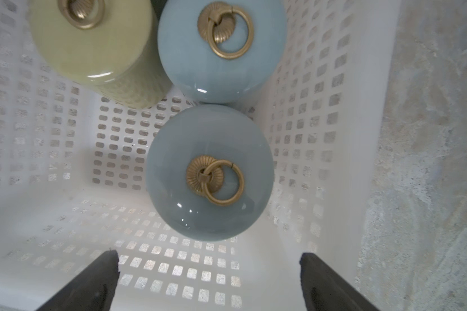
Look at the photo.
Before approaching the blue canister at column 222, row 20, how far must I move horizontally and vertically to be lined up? 0.7 centimeters right, 10.2 centimeters up
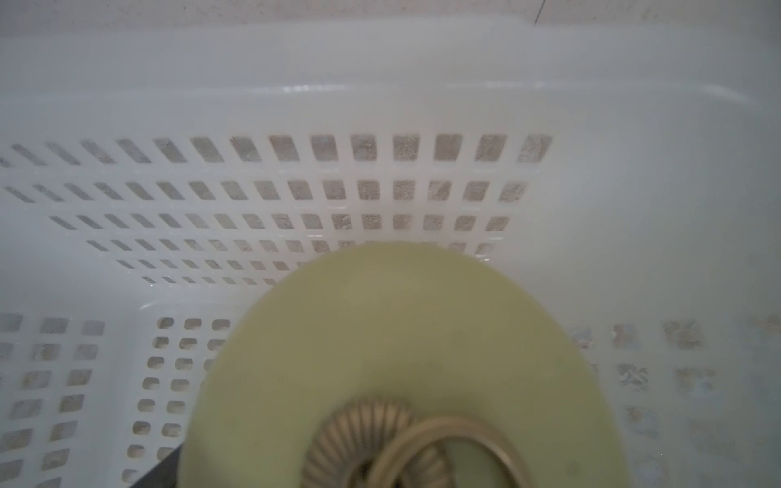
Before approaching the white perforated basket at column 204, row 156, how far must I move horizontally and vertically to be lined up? 4.8 centimeters left, 7.7 centimeters up
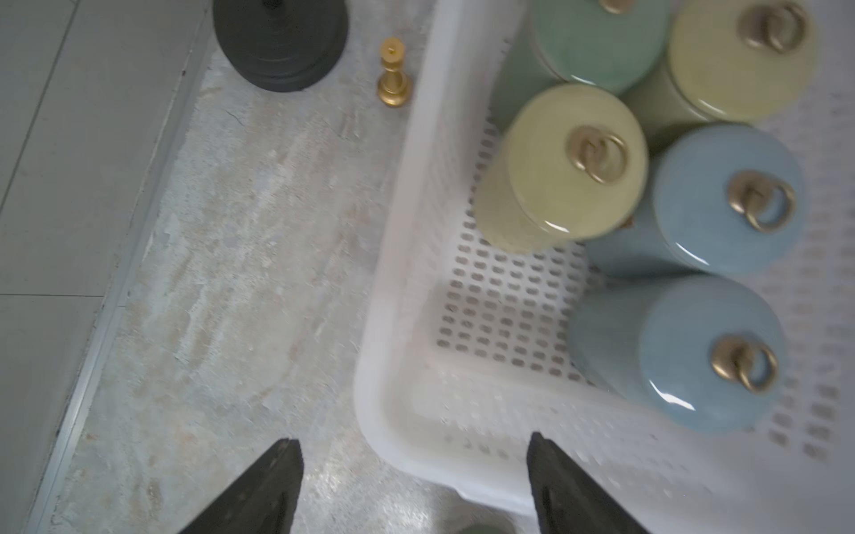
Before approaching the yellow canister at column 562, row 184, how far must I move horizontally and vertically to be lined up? 7.8 centimeters right, 5.8 centimeters up
